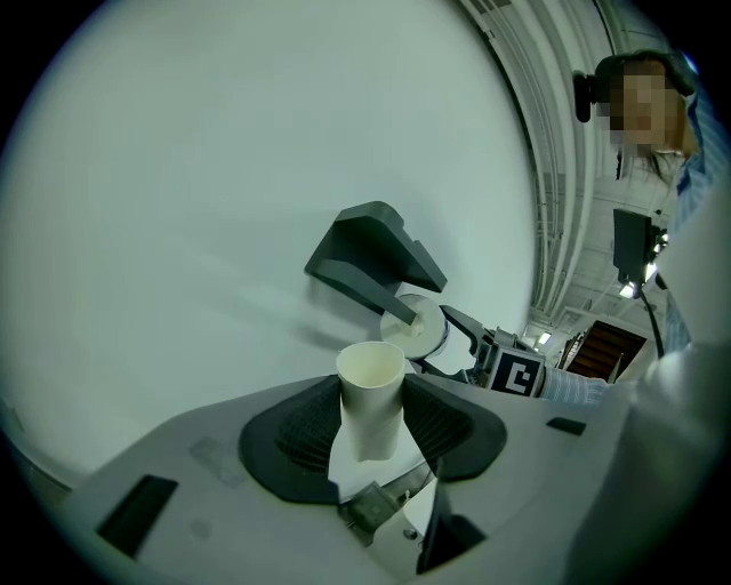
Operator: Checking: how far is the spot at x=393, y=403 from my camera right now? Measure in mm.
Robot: around 100 mm
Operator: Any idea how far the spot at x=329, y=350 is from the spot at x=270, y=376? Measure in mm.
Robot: around 100 mm
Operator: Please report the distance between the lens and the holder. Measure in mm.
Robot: around 268 mm
